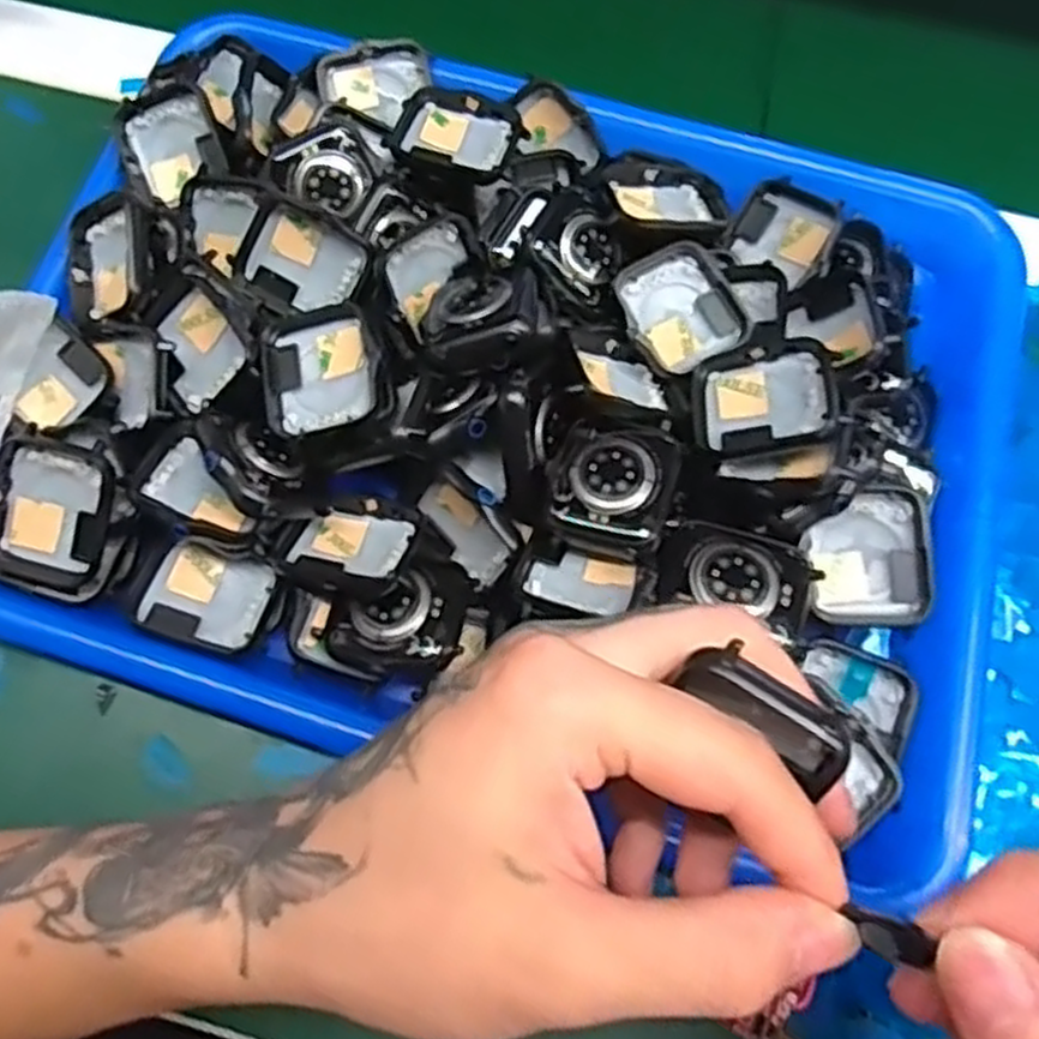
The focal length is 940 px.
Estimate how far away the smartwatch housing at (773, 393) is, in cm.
29.7
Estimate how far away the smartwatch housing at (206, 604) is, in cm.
29.8
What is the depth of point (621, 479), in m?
0.282
